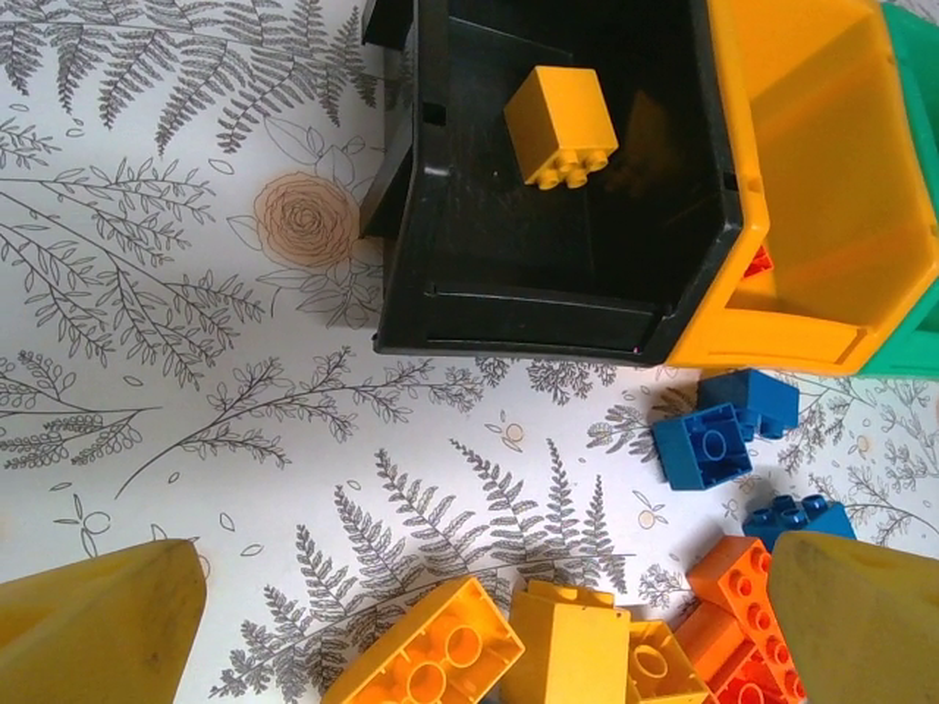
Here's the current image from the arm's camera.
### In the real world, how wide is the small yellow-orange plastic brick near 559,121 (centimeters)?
4.3 centimeters

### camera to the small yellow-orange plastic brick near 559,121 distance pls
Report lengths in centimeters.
Roughly 23.7 centimeters.

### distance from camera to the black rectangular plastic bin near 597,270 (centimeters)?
Depth: 26.2 centimeters.

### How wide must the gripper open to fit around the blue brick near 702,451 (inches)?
Something like 1.4 inches.

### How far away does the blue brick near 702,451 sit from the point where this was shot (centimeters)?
Its depth is about 24.4 centimeters.

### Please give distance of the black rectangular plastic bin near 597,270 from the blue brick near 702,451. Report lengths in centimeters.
It's about 9.1 centimeters.

